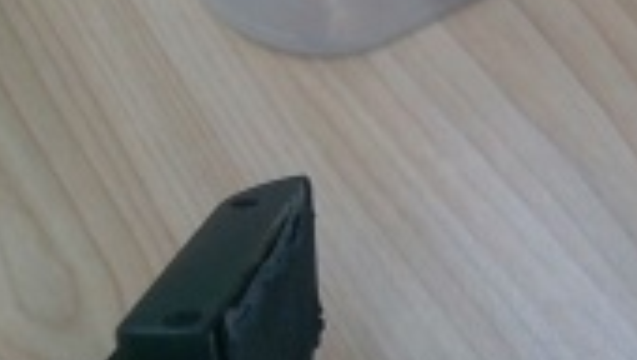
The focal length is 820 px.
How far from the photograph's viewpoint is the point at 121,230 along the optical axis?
162 mm

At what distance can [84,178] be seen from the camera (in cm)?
16.6

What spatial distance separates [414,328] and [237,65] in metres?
0.07

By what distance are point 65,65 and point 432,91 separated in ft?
0.24

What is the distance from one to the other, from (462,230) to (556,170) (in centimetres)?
2.7

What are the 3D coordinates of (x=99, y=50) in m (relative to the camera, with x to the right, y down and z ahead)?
(-0.043, -0.026, 0.177)

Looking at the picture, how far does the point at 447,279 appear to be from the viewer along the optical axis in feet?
0.53

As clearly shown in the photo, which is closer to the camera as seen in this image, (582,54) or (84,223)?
(84,223)

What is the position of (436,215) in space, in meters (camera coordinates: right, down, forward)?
(0.025, 0.007, 0.168)

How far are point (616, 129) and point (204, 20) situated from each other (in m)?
0.10

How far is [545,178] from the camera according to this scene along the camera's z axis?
0.567 feet

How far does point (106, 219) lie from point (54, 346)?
0.03 metres

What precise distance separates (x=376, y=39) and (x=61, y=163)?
0.07 meters

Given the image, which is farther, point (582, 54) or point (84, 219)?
point (582, 54)

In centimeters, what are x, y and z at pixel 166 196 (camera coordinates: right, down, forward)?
(-2.8, 0.3, 16.5)

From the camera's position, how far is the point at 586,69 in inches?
7.29

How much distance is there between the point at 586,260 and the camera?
16.6cm

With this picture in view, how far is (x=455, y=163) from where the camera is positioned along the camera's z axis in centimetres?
17.2

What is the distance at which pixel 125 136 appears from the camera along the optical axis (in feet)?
0.56

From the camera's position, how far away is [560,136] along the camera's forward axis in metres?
0.18
